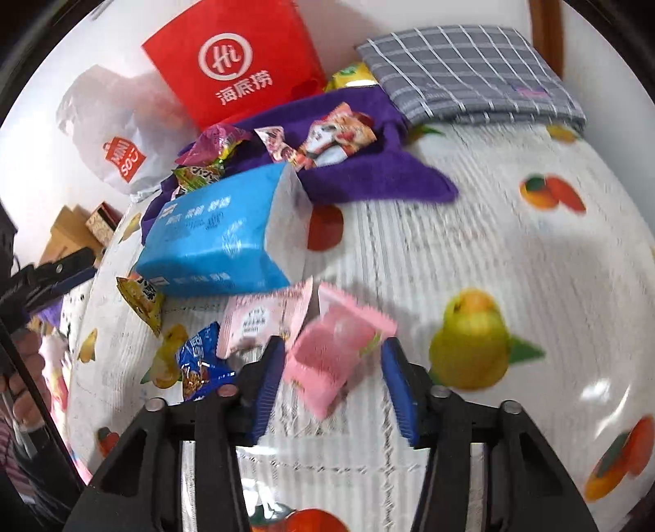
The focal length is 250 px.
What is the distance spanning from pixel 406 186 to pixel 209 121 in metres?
0.368

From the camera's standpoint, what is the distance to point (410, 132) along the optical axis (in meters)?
0.243

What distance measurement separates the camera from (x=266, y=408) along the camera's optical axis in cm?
7.9

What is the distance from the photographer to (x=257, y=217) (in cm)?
15.1

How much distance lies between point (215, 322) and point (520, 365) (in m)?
0.219

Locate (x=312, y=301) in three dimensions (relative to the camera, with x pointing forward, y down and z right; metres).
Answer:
(0.176, 0.016, -0.015)

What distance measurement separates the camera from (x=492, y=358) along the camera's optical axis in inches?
4.82

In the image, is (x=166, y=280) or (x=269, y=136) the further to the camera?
(x=269, y=136)

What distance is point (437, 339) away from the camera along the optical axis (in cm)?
14.0

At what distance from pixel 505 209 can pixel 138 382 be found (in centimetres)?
37.8

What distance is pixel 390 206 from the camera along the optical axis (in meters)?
0.199

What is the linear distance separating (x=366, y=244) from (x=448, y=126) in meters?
0.197

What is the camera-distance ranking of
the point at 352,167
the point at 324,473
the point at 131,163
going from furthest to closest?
the point at 131,163, the point at 352,167, the point at 324,473

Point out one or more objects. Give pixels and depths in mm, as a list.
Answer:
- pink packet (332,352): 128 mm
- blue packet (200,360): 160 mm

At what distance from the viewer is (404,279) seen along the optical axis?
0.546ft

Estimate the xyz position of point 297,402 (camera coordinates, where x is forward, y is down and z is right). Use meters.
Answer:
(0.143, 0.077, -0.023)

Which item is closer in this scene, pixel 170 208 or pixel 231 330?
pixel 231 330

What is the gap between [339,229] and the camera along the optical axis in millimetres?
203
